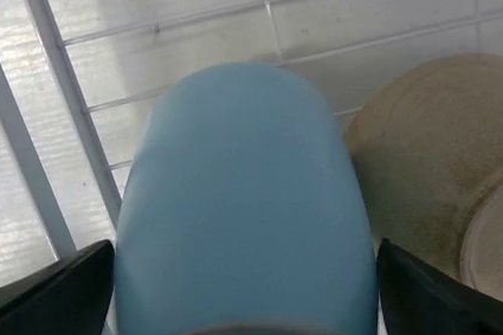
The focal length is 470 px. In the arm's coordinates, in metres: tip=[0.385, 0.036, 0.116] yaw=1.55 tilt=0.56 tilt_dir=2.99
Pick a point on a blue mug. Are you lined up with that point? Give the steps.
Blue mug: at (245, 246)
Where the gripper would land: (243, 254)
Offset right in the picture ≈ -0.001 m
Offset up in the picture ≈ 0.017 m
Picture right, in the arm's axes = (cos(yaw), sin(yaw)) = (cos(1.55), sin(1.55)) = (0.021, 1.000)
Picture up, in the arm's axes = (-sin(yaw), cos(yaw)) = (-1.000, 0.021)
Move = offset right × picture right + offset up × picture up = -0.001 × (0.021, 1.000) + 0.017 × (-1.000, 0.021) = (-0.017, -0.001) m
Target = tip + move = (0.385, 0.036) + (-0.017, -0.001) = (0.368, 0.035) m
Length of the move = √((-0.017)² + (-0.001)²) = 0.017 m
Lined up (within 0.02 m)? 0.017 < 0.02, so yes
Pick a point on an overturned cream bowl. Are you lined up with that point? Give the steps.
Overturned cream bowl: at (488, 188)
Where the gripper would land: (243, 254)
Offset right in the picture ≈ 0.077 m
Offset up in the picture ≈ 0.022 m
Picture right, in the arm's axes = (cos(yaw), sin(yaw)) = (cos(1.55), sin(1.55)) = (0.021, 1.000)
Picture up, in the arm's axes = (-sin(yaw), cos(yaw)) = (-1.000, 0.021)
Move = offset right × picture right + offset up × picture up = 0.077 × (0.021, 1.000) + 0.022 × (-1.000, 0.021) = (-0.020, 0.077) m
Target = tip + move = (0.385, 0.036) + (-0.020, 0.077) = (0.365, 0.113) m
Length of the move = √((-0.020)² + 0.077²) = 0.080 m
Lined up (within 0.02 m)? 0.080 ≥ 0.02, so no
